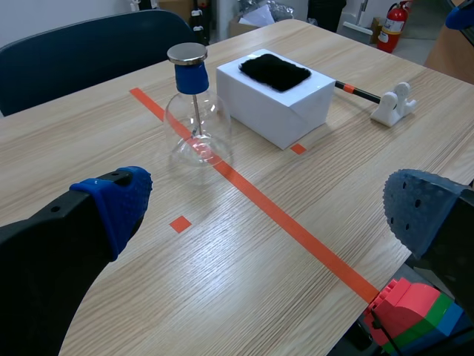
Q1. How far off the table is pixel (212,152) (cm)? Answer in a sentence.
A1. Relative to the table, the height of pixel (212,152) is 3.0 centimeters.

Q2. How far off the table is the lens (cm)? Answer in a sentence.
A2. The camera is 30.1 centimeters above the table.

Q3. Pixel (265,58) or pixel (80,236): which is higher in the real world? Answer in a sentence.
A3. The one that's higher is pixel (80,236).

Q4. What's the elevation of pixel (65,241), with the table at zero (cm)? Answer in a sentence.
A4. Measured up from the table, pixel (65,241) is at 23.5 centimeters.

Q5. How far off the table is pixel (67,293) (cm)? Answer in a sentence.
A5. Measured up from the table, pixel (67,293) is at 22.5 centimeters.

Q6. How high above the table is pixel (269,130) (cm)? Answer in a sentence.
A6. Pixel (269,130) is 2.1 centimeters above the table.

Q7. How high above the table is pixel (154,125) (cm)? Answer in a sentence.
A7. Pixel (154,125) is 0.0 centimeters above the table.

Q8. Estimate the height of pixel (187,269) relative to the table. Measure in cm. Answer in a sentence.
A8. Relative to the table, the height of pixel (187,269) is 0.0 centimeters.

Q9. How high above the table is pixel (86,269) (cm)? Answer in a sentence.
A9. Measured up from the table, pixel (86,269) is at 22.2 centimeters.

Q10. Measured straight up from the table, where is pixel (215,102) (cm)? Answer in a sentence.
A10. Pixel (215,102) is 8.9 centimeters above the table.

